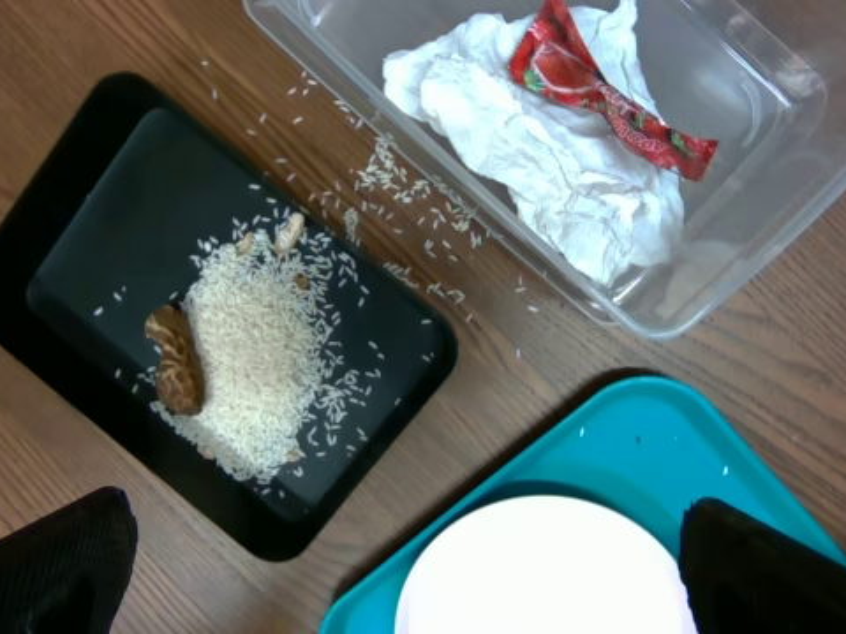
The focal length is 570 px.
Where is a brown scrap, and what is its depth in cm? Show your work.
Position in the image: (177, 354)
Endpoints: (165, 305), (187, 415)
Apparent span = sqrt((187 - 165)^2 + (415 - 305)^2) = 112 px
Physical span ≈ 7.2 cm
Distance = focal length * physical span / apparent span = 570 * 7.2 / 112 = 36.6 cm
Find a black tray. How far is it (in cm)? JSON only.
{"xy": [59, 249], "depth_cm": 38.1}
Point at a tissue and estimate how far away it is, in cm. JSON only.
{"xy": [550, 161], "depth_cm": 30.6}
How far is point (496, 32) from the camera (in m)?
0.316
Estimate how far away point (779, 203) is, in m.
0.270
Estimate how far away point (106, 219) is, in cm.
37.6
